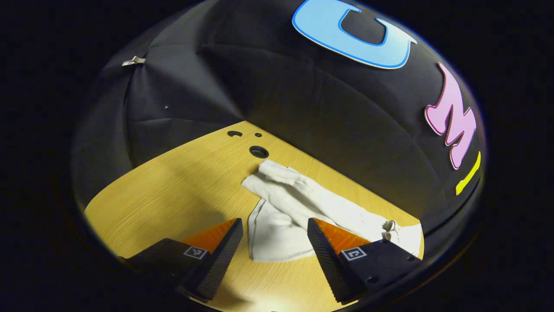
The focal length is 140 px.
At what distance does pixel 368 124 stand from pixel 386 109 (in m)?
0.071

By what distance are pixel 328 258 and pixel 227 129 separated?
43.1cm

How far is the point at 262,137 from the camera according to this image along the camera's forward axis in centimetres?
44.2

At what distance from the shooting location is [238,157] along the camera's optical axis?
322mm

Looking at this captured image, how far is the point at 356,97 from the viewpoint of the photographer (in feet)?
0.849

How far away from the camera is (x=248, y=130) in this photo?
450 millimetres

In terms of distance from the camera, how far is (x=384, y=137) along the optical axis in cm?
28.7

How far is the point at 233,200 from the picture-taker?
22.1cm

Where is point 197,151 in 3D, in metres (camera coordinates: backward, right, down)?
(-0.280, -0.183, -0.020)

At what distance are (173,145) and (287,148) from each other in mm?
447

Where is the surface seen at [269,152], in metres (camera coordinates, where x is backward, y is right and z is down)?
(-0.390, -0.020, -0.022)

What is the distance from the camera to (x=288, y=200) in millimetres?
256

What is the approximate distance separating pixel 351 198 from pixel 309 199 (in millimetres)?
184

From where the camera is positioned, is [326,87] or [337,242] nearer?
[337,242]

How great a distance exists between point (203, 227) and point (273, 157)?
0.867 ft

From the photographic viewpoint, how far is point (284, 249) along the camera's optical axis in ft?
0.572

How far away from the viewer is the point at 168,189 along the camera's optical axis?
7.00 inches

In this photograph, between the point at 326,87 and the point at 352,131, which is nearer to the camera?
the point at 326,87

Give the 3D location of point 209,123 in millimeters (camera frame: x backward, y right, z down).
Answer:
(-467, -257, -152)

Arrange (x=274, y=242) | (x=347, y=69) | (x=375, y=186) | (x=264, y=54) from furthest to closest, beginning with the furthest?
(x=375, y=186) > (x=264, y=54) > (x=347, y=69) > (x=274, y=242)

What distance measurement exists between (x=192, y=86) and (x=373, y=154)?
2.087ft

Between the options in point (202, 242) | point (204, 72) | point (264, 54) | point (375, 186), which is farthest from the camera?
point (375, 186)
